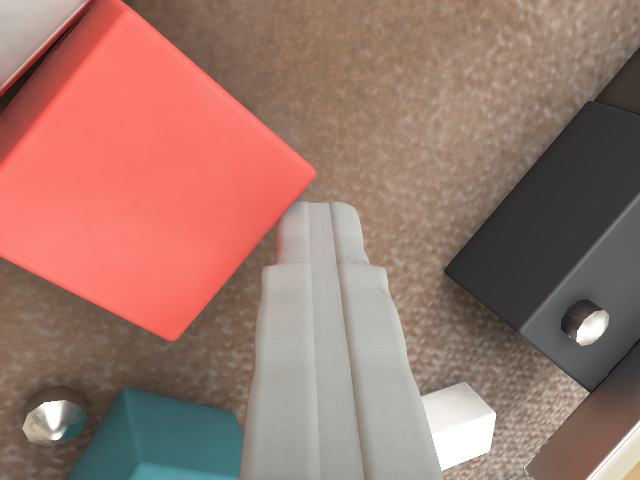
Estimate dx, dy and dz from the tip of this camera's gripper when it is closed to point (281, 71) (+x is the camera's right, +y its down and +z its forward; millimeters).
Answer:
(-12, -51, 20)

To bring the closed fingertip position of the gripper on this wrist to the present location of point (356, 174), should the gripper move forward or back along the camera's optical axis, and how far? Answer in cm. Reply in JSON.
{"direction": "forward", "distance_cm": 4.9}

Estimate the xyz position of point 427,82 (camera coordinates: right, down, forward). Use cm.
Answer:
(3.9, -5.7, 21.2)

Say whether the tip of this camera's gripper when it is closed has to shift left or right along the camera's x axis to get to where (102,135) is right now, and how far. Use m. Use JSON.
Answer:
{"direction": "left", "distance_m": 0.046}

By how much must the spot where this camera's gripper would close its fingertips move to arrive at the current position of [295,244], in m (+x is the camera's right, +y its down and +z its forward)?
(-0.005, 0.004, -0.029)

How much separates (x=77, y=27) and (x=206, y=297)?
7.5 cm

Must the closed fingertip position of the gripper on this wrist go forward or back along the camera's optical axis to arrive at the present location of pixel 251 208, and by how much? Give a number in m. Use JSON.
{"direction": "back", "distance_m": 0.020}

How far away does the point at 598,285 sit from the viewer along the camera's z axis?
22.4cm

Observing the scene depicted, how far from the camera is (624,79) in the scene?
0.796 feet

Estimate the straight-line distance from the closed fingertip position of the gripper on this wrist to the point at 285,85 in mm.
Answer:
53

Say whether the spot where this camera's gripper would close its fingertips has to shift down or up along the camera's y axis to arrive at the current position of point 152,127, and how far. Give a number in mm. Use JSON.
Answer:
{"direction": "up", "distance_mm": 22}

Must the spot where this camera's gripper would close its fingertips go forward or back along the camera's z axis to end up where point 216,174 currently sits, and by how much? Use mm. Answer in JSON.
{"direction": "back", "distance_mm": 28}

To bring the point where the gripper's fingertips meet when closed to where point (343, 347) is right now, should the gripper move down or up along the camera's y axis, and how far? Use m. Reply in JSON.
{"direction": "down", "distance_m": 0.022}

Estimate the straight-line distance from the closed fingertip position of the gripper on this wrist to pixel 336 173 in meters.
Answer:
0.050

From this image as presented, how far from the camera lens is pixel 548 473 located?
0.250 m

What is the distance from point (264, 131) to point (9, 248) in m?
0.062

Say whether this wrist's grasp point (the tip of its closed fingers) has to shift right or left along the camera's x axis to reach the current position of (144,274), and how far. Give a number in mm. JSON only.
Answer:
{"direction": "left", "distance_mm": 42}

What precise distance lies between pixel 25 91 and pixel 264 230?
0.231ft

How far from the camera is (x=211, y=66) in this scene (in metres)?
0.179

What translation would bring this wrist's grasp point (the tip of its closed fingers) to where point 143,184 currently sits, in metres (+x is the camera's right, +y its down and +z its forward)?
(-0.040, -0.009, -0.034)
